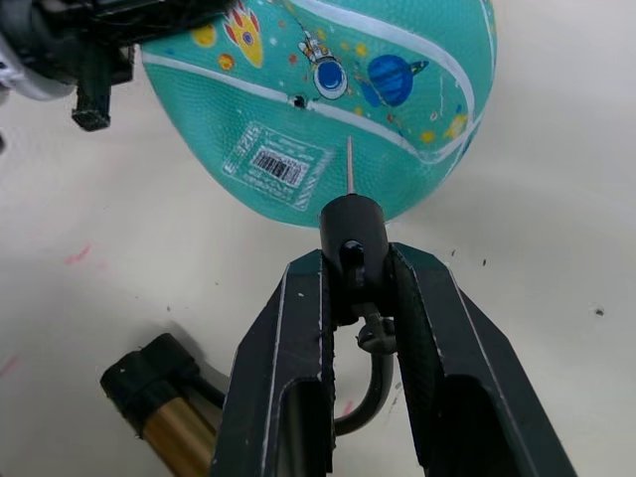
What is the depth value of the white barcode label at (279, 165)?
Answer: roughly 0.188 metres
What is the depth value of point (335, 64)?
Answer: roughly 0.158 metres
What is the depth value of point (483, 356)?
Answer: roughly 0.063 metres
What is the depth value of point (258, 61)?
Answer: roughly 0.180 metres
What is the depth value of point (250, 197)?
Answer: roughly 0.200 metres
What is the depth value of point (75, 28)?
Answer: roughly 0.167 metres
